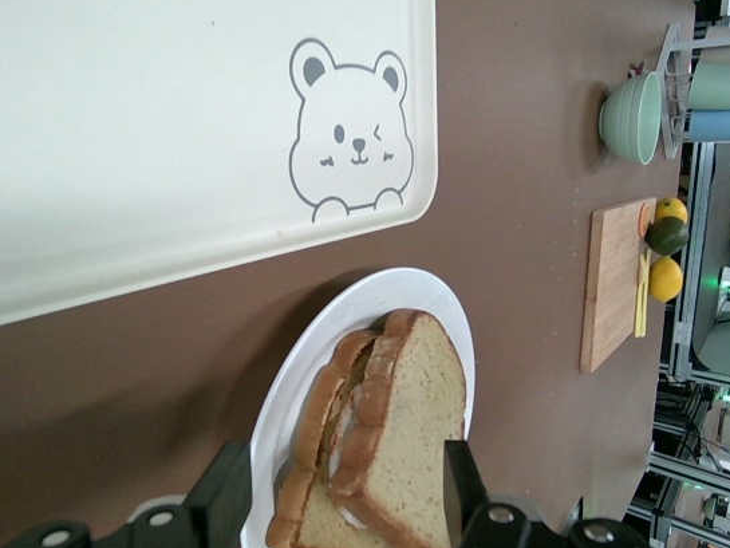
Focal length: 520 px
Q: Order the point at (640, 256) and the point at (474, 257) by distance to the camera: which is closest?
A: the point at (474, 257)
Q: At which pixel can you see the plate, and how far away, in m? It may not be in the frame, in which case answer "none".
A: (347, 303), 0.290 m
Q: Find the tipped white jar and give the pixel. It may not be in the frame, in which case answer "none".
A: none
